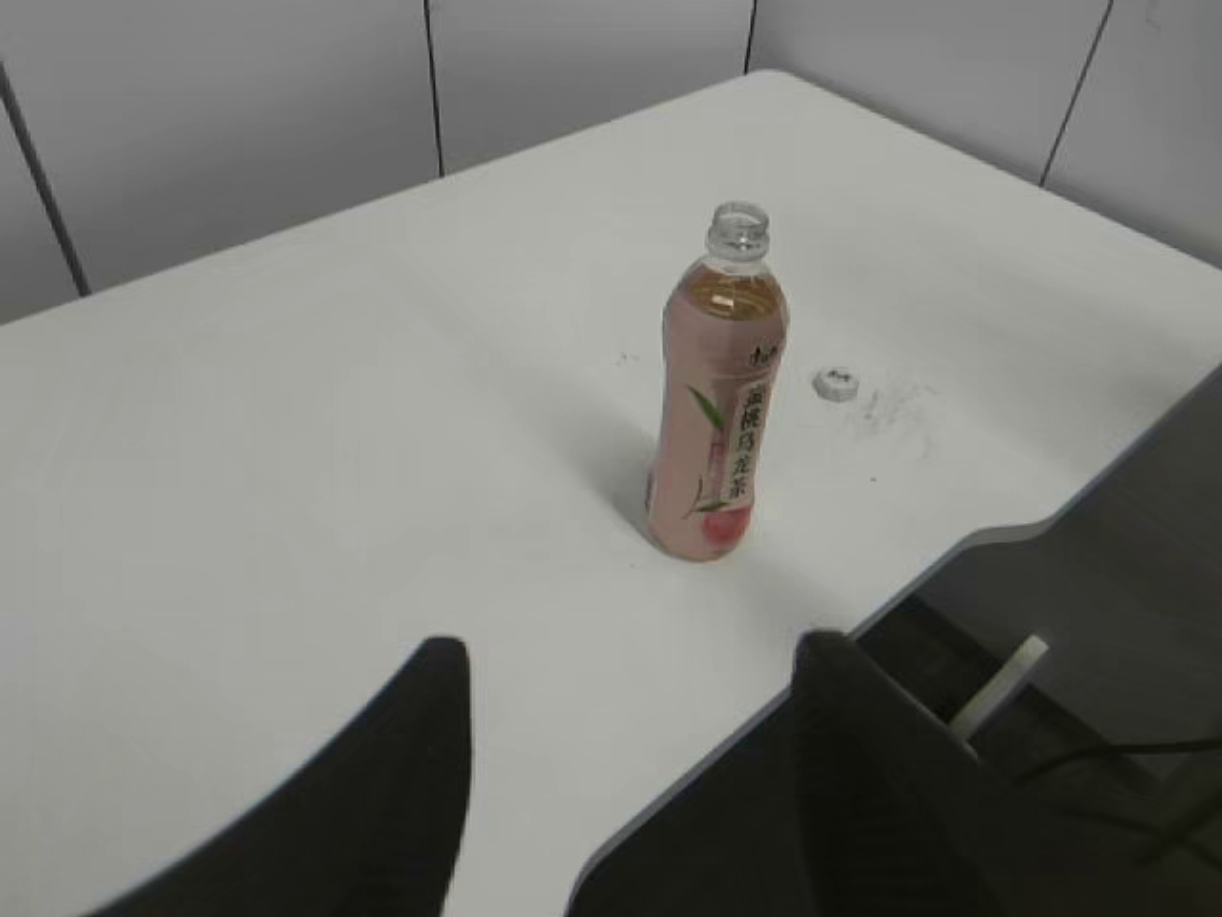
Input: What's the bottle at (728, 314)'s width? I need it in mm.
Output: Roughly 53 mm.
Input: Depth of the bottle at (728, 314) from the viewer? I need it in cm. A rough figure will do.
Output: Maybe 45 cm.
